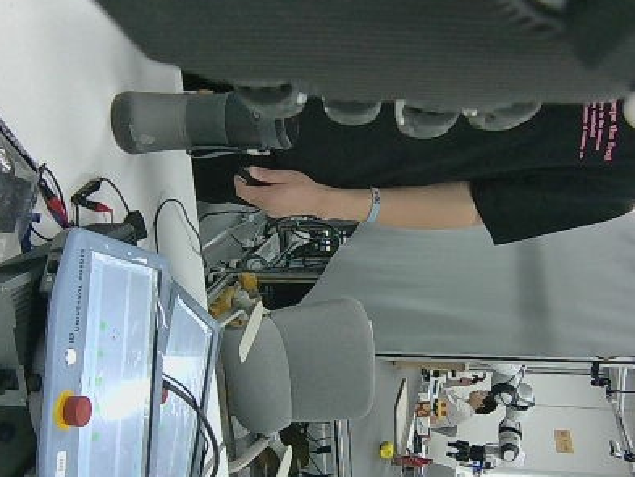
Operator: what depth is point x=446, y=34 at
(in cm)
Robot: 8.6 centimetres
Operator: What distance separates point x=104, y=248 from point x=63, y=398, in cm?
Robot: 15.7 centimetres
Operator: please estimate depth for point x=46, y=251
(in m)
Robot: 0.764 metres
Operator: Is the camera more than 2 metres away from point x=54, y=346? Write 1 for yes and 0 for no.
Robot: 0
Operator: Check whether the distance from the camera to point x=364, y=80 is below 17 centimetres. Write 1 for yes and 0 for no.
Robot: 1
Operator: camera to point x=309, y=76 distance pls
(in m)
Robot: 0.098 metres
